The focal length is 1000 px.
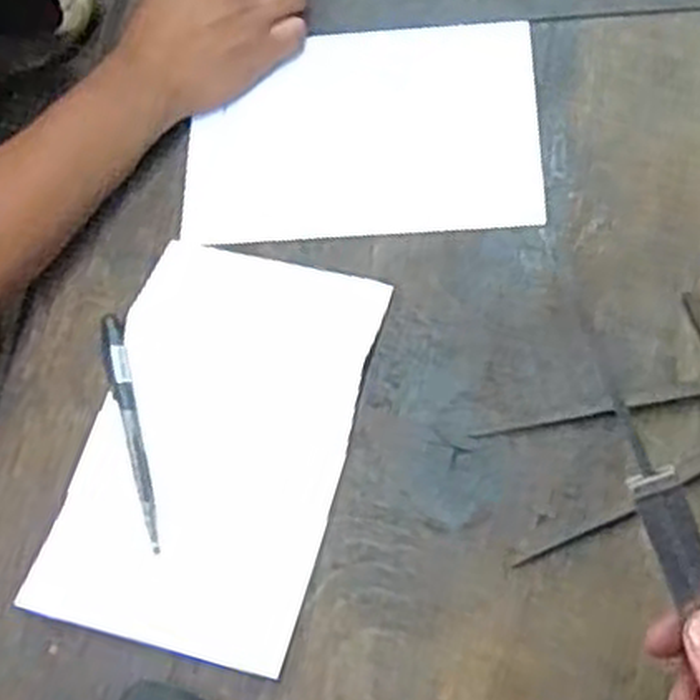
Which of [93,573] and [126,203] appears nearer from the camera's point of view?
[93,573]

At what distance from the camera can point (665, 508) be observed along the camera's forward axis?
1.062ft

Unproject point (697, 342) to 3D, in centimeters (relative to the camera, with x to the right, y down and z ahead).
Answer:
(19.1, -0.4, 53.7)

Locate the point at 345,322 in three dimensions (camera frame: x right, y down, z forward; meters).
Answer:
(-0.002, -0.016, 0.573)

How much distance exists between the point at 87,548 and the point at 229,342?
12.8 centimetres

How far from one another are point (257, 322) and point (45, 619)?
0.604 feet

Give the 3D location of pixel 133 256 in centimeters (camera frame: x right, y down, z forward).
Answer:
(-12.9, -5.8, 60.9)

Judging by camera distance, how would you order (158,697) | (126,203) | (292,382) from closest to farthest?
(158,697) < (292,382) < (126,203)

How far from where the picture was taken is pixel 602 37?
0.607 m

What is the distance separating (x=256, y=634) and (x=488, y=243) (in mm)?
243

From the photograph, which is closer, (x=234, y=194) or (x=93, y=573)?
(x=93, y=573)

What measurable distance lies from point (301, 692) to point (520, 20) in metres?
0.415

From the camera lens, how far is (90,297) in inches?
23.67

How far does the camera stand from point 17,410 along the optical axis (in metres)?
0.593

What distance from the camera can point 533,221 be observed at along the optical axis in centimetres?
57.4

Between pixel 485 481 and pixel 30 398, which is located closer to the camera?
pixel 485 481

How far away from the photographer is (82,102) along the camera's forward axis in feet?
1.902

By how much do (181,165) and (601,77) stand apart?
26.9cm

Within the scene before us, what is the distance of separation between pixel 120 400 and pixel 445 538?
194mm

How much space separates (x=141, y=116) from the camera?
59.8 cm

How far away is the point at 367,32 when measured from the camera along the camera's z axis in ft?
2.106

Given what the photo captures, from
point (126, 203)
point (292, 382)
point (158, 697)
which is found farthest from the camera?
point (126, 203)

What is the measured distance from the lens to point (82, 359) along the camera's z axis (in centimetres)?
59.0
